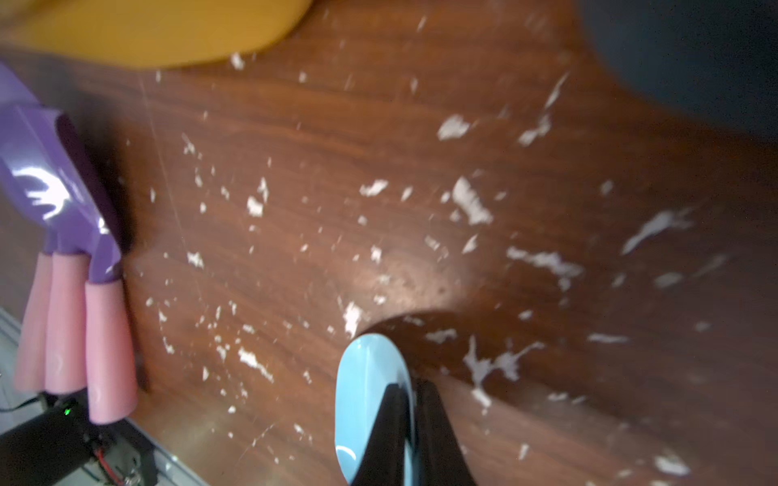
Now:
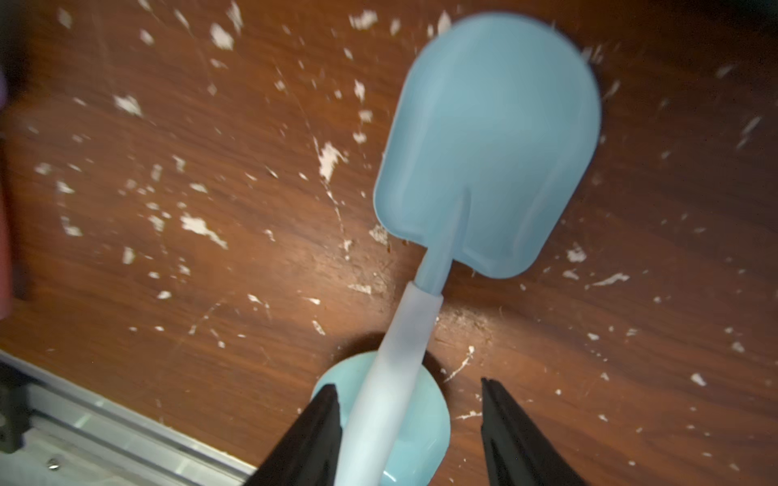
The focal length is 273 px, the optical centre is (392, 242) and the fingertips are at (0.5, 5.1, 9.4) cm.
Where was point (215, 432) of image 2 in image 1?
out of view
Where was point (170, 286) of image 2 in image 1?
[235, 404]
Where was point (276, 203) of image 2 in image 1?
[309, 350]
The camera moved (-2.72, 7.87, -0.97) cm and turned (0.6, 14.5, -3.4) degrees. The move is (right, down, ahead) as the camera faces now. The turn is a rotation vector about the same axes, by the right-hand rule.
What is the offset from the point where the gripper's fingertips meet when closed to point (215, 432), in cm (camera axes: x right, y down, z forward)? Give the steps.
Same point in image 1: out of view, so can't triangulate
Estimated depth ~ 18.3 cm
Right of the camera ~ -11.9 cm
Down from the camera ~ 11.9 cm
From the fingertips = (right, down, depth) - fingertips = (-11.9, 11.9, 18.3) - (0.5, 5.1, 9.4) = (-12.4, 6.8, 8.9) cm
If I closed now, would that point be between the fingertips? no
